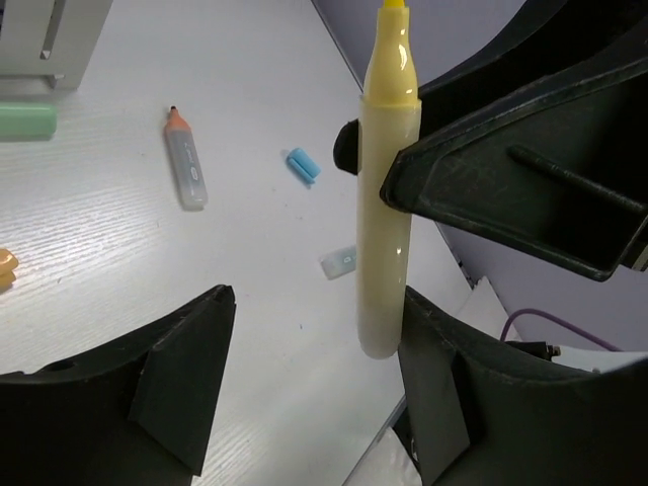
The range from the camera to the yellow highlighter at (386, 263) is 0.112 metres.
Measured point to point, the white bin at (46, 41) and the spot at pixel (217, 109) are 0.176 metres apart.
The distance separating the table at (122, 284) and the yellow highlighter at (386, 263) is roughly 0.252 metres.
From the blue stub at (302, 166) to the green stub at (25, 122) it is 0.267 metres.
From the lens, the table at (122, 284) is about 0.296 metres away.
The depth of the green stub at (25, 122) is 0.275 metres.
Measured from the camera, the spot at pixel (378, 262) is 0.112 metres away.
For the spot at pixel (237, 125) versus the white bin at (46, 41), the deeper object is the spot at pixel (237, 125).
